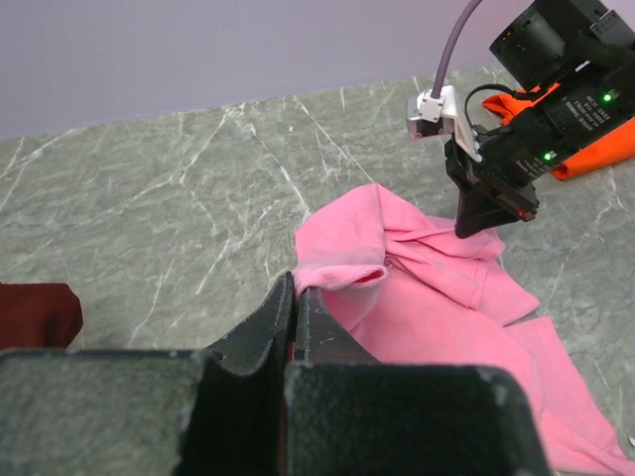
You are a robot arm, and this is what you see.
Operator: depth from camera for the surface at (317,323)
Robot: 97 mm
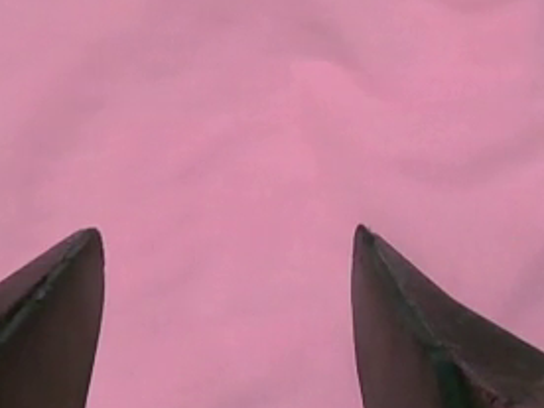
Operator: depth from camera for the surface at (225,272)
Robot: 335 mm
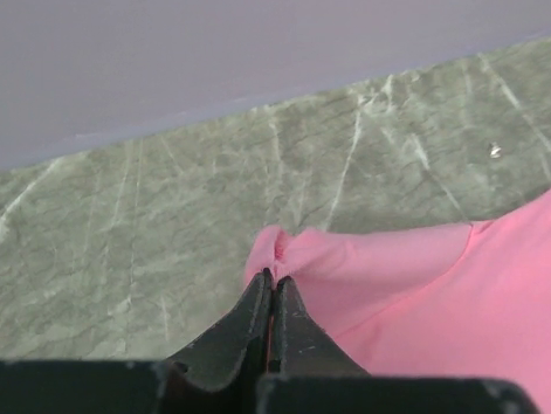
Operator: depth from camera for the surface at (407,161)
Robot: 350 mm
